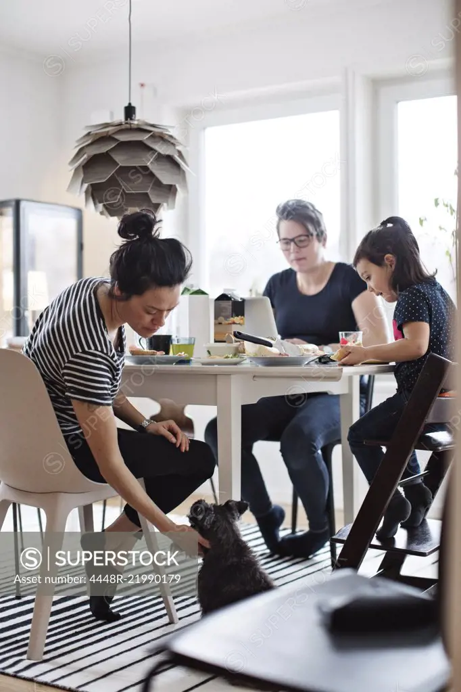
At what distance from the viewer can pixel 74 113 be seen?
16.1 feet

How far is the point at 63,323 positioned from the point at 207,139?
2.97 metres

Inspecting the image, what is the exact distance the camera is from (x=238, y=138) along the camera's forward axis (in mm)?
4523

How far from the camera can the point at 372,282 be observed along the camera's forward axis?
8.39ft

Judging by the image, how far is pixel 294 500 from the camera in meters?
3.27

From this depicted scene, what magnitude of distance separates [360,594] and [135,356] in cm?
141

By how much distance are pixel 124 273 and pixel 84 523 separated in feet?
3.34

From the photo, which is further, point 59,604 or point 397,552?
point 59,604

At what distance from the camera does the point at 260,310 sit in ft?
8.89

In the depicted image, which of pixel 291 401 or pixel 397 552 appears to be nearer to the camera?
pixel 397 552

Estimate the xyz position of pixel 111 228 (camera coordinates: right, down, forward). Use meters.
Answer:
(-0.71, -0.70, 4.74)

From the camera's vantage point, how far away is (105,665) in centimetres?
196

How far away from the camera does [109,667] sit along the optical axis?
6.39ft

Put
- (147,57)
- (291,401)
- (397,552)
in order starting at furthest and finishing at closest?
(147,57), (291,401), (397,552)

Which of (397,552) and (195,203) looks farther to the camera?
(195,203)

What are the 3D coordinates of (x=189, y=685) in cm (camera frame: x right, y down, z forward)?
(-10, 80, 187)

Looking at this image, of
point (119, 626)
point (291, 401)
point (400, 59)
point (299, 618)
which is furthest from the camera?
point (400, 59)

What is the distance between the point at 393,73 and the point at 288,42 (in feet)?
1.94

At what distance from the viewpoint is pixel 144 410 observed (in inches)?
187

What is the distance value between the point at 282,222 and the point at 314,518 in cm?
120

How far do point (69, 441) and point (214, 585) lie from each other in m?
0.56

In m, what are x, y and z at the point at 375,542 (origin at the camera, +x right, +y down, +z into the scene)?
(0.35, 0.47, 1.90)

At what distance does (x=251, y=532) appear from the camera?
136 inches
